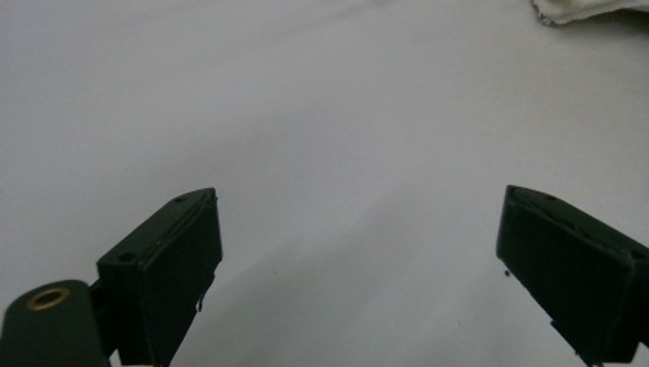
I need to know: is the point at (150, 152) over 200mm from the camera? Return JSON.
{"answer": false}
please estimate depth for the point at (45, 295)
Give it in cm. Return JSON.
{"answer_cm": 6.0}
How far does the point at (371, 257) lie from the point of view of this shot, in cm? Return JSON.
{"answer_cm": 13.8}
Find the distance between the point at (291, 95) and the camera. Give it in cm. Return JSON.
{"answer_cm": 18.9}
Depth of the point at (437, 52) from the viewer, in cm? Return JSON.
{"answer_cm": 22.5}
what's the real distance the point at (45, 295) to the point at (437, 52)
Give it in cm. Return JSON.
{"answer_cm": 23.5}
